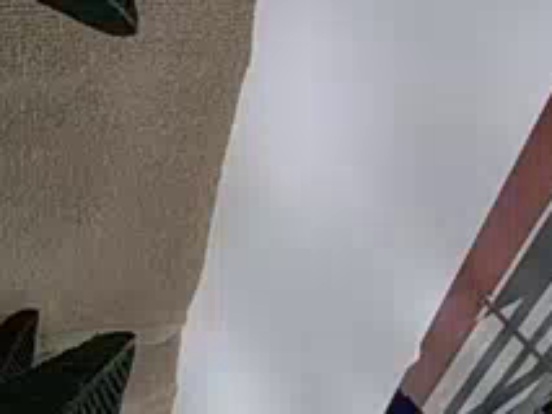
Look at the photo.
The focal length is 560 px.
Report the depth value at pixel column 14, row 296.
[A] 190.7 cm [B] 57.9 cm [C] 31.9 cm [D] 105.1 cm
[C]
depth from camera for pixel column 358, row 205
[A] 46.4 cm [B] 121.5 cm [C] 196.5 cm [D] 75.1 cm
[A]
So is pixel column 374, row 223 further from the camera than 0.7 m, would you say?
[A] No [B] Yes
[A]
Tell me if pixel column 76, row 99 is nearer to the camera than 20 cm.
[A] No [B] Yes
[A]
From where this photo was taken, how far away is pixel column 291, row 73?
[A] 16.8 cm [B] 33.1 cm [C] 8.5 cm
[B]
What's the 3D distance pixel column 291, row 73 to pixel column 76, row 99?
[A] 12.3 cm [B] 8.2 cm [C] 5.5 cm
[A]
